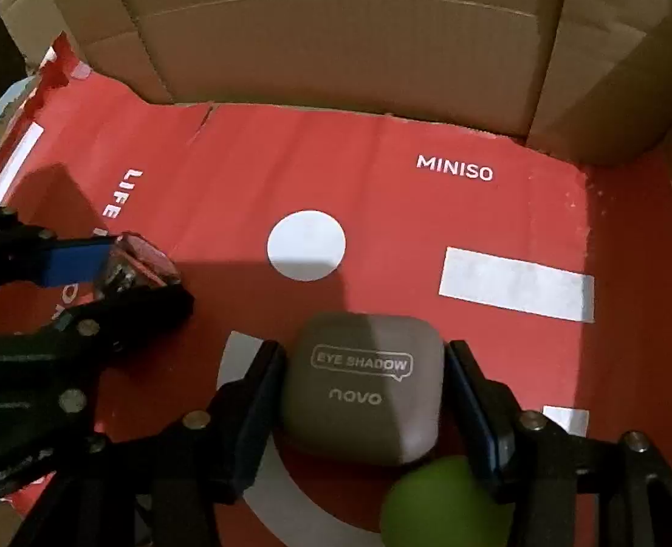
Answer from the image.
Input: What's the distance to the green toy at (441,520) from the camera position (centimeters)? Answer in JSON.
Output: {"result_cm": 7.4}
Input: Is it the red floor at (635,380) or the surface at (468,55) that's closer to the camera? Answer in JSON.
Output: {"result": "red floor at (635,380)"}
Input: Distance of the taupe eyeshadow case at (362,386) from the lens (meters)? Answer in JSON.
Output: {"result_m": 0.100}
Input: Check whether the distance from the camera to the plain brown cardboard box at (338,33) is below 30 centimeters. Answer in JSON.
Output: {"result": true}
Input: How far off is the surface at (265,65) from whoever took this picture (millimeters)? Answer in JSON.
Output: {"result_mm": 164}
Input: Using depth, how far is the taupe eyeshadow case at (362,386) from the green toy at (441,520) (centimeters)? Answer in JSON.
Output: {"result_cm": 4.3}
